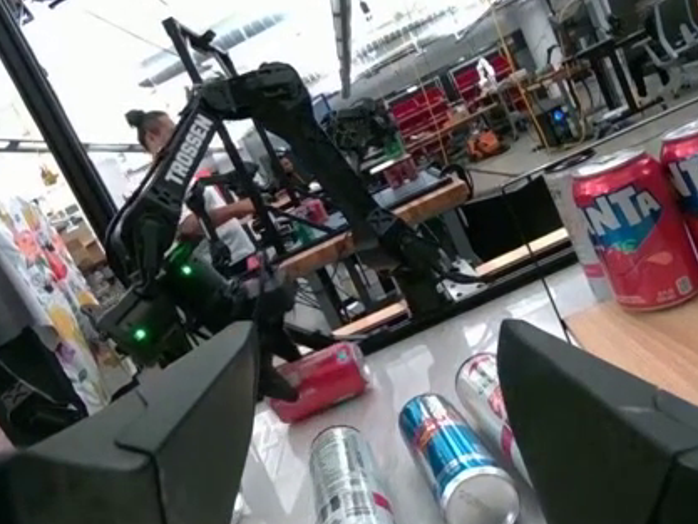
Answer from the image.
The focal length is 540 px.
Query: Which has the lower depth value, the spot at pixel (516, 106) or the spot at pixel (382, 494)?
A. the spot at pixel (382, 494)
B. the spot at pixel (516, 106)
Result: A
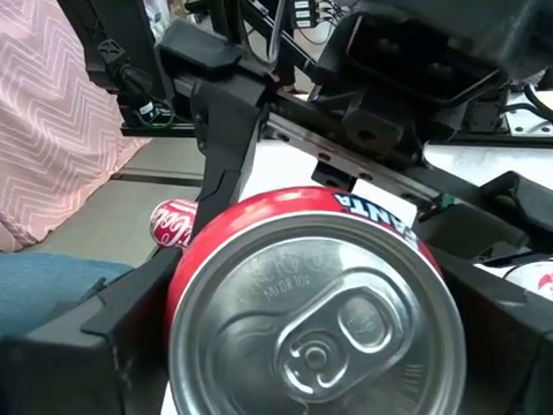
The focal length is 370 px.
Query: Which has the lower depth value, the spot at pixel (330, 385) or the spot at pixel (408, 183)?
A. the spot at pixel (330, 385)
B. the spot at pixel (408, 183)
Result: A
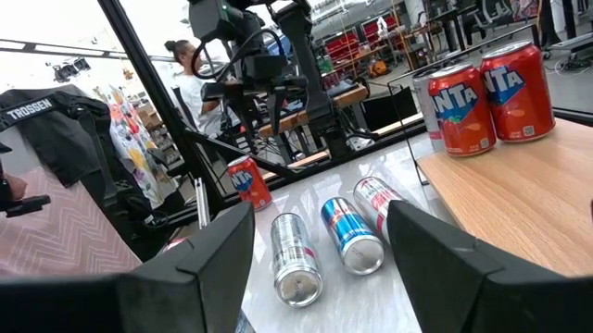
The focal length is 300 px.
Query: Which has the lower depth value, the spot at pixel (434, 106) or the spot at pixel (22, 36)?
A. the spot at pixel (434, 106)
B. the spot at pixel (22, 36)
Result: A
